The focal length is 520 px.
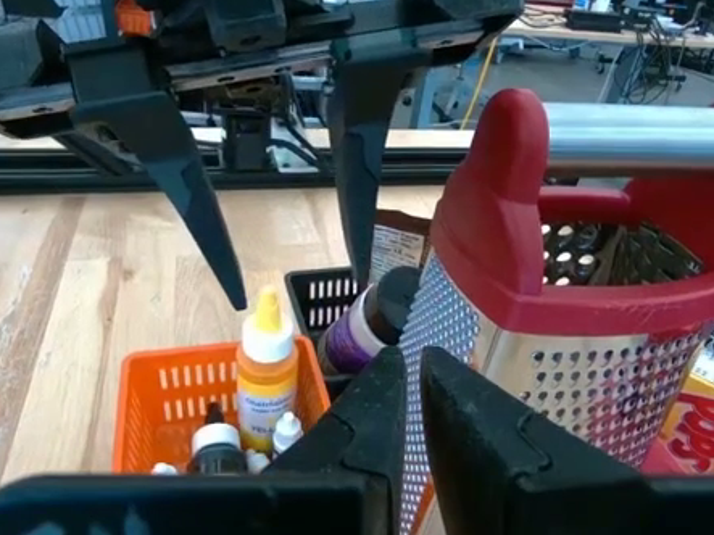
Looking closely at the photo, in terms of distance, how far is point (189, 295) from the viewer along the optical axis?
1.451 ft

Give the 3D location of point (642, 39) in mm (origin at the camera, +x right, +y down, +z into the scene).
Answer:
(1305, -1042, 2388)

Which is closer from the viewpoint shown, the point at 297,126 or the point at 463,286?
the point at 463,286

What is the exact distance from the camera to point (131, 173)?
567 millimetres

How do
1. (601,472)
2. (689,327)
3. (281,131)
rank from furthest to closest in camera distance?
(281,131) → (689,327) → (601,472)

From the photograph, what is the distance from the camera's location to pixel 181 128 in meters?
0.163

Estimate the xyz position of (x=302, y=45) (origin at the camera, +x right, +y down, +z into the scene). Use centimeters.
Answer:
(-1.9, -7.6, 18.0)

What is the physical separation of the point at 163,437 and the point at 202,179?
0.707 feet

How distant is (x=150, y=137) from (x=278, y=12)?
5.5 cm

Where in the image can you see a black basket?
(323, 292)

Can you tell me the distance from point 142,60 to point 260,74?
40mm

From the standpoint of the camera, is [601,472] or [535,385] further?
[535,385]

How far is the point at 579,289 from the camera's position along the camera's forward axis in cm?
17.7

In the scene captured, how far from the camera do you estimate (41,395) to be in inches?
13.49

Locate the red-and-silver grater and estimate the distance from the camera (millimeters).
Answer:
(598,292), 176 millimeters

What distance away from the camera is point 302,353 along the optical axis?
0.329m

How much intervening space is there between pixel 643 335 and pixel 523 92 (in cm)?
9.6

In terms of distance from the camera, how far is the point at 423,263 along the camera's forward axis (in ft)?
1.104

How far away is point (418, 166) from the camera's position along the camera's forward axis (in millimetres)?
667
